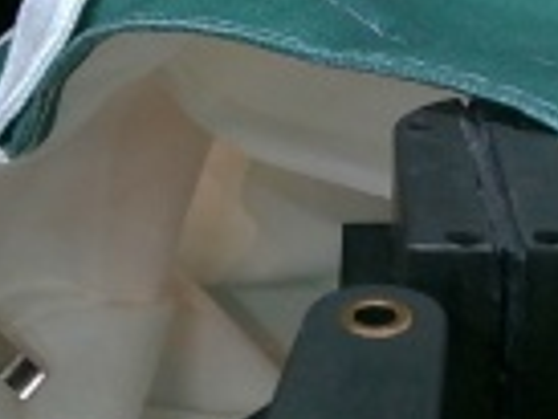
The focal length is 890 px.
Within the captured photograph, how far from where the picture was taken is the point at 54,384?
256 mm

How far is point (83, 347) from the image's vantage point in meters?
0.257

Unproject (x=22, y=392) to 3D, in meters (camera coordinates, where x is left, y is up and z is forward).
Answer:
(0.068, -0.049, 0.257)

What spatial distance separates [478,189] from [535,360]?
19 millimetres

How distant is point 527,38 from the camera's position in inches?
6.28

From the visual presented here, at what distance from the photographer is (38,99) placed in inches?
6.62

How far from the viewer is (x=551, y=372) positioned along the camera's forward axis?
81 millimetres

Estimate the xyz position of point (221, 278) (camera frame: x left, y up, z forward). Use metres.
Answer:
(0.017, -0.022, 0.297)

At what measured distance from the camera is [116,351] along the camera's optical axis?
25.9cm

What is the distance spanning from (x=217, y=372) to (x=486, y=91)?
187 mm

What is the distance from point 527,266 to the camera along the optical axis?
0.258ft

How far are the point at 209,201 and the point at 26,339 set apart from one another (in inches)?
2.67

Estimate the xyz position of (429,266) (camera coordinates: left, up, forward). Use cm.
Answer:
(-1.4, -0.5, 8.0)

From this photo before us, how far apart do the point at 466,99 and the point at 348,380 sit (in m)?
0.077

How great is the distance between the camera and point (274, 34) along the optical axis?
0.143 m

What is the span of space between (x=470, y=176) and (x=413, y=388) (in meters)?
0.035

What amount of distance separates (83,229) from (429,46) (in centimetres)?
13.5

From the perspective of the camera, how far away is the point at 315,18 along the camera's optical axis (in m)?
0.152
